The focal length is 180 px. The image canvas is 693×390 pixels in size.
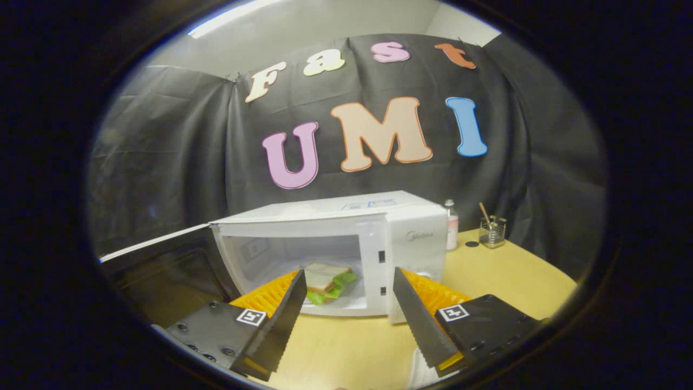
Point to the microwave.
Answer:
(346, 239)

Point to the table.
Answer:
(504, 270)

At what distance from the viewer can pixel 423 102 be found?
0.55 metres

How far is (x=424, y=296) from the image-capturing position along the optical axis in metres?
0.09

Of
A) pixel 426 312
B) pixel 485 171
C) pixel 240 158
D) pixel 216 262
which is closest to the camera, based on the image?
pixel 426 312

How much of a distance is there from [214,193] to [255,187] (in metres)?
0.28

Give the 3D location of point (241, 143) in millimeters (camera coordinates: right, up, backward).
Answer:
(-591, 350, -781)

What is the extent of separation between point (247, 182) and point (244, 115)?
458 mm

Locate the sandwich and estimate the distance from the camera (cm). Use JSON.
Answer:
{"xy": [325, 281], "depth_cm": 30.6}

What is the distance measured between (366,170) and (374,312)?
0.53 m

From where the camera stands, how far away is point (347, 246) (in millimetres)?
523

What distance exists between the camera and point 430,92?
531mm

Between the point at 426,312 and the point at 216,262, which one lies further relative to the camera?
the point at 216,262

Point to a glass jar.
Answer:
(491, 232)

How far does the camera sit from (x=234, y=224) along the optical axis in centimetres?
26.9

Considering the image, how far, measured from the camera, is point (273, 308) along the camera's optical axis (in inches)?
3.03

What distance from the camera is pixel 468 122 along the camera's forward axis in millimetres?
520

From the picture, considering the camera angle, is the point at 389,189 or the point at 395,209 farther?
the point at 389,189

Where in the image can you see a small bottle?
(451, 225)

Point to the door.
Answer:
[162,260]

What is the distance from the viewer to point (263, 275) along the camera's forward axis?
386 millimetres

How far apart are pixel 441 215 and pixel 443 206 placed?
1.596 ft

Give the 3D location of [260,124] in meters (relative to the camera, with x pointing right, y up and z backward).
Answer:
(-0.452, 0.443, -0.738)
